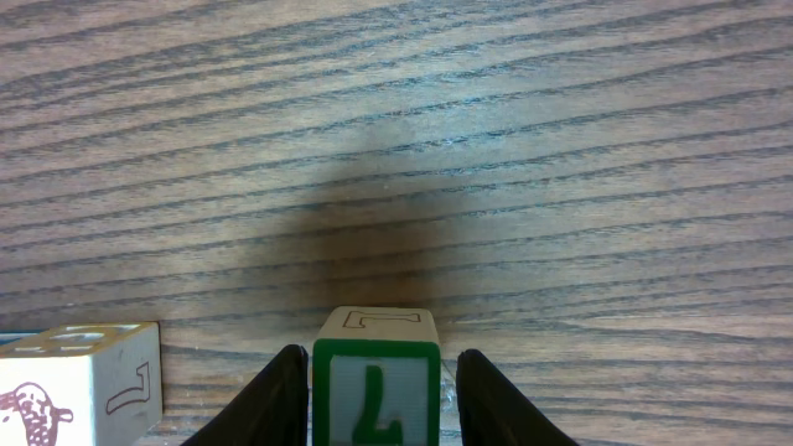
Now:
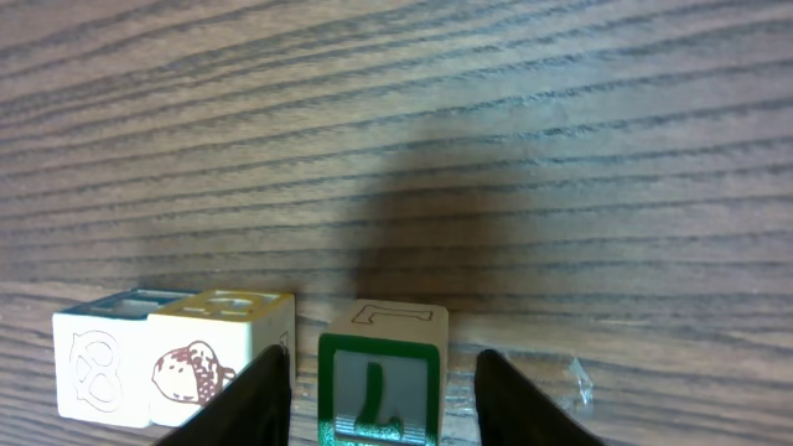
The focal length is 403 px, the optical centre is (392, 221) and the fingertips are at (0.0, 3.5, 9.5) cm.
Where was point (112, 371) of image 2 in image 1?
out of view
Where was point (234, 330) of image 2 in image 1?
[73, 366]
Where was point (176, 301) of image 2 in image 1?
[13, 342]
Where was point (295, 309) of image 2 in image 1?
[159, 337]
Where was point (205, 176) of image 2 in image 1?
[51, 204]
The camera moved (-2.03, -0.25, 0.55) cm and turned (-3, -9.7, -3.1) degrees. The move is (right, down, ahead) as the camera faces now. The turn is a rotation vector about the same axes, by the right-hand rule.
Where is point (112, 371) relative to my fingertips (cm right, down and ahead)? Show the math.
Match in image 1: out of view, so can't triangulate
Depth by eye: about 10.9 cm
Right of the camera = (x - centre x) * depth / focal length = (112 - 392) * 10.9 / 403 = -7.6 cm
Down from the camera = (y - centre y) * depth / focal length = (371 - 221) * 10.9 / 403 = 4.1 cm
From the fingertips = (right, down, depth) - fingertips = (-7.6, 4.1, 10.9) - (0.0, 3.5, 9.5) = (-7.6, 0.6, 1.4) cm
Would closing now pinch that exact spot? no
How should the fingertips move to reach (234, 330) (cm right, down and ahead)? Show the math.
Match in image 1: (73, 366)
Lens distortion: small
With the camera's turn undone = (73, 366) rotated by (3, 9.7, 3.1) degrees = (170, 315)
Parallax in x = 170 - 234 = -64 px
Pixels from centre = 170 - 392 = -222 px
Depth = (focal length * move right - pixels from centre * move ahead) / parallax = (403 * (-2.03) - (-222) * 0.55) / (-64) = (-818.09 - (-122.1)) / (-64) = -695.99 / (-64) = 10.9 cm
Right of the camera = (x - centre x) * depth / focal length = (234 - 392) * 10.9 / 403 = -4.3 cm
Down from the camera = (y - centre y) * depth / focal length = (330 - 221) * 10.9 / 403 = 2.9 cm
From the fingertips = (right, down, depth) - fingertips = (-4.3, 2.9, 10.9) - (0.0, 3.5, 9.5) = (-4.3, -0.6, 1.4) cm
Would closing now pinch that exact spot? maybe
